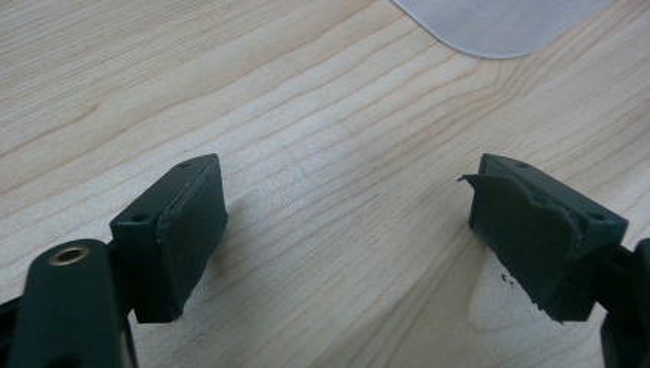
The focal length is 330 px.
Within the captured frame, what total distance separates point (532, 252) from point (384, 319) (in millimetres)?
42

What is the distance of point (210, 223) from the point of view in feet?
0.264

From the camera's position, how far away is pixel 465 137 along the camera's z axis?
117 mm

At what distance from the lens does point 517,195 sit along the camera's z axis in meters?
0.076

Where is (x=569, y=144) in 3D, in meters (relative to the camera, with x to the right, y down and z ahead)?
(0.086, -0.014, 0.117)

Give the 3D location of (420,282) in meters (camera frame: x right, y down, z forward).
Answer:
(0.028, 0.029, 0.097)

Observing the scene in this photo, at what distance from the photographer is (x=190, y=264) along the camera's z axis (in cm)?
7.0

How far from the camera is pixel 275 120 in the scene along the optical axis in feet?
0.393

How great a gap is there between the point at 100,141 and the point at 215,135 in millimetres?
40

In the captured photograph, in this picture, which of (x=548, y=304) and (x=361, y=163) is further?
(x=361, y=163)

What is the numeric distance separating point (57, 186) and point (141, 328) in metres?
0.057

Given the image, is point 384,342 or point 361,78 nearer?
point 384,342

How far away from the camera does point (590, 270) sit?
0.212 ft

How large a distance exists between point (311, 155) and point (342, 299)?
1.88 inches

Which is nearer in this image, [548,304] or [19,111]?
[548,304]

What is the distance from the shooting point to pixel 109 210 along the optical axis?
0.347ft

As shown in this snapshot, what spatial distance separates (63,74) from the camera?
128 millimetres

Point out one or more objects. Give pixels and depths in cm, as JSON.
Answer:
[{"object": "box", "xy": [497, 23], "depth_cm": 13.9}]
